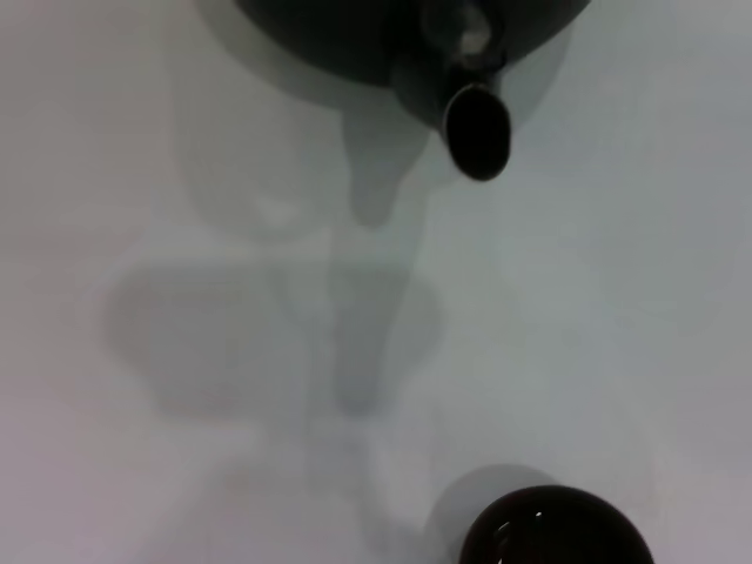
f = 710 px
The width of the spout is 0.5 inches.
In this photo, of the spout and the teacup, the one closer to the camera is the spout.
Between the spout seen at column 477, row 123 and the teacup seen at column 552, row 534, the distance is 4.5 inches.
